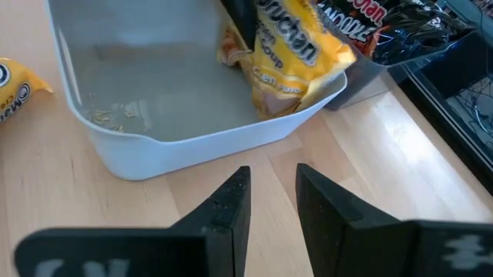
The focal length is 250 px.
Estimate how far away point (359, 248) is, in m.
0.055
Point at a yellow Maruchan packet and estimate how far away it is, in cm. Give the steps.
Pixel: (300, 57)
Opposite edges: (257, 23), (316, 96)
Size in the image = √((316 - 257)² + (96 - 23)²) = 94 px
Real size ≈ 7.5 cm
Distance = focal length × real size / size in the image = 250 × 7.5 / 94 = 19.9 cm
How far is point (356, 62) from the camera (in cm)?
25.5
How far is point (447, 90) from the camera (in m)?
2.512
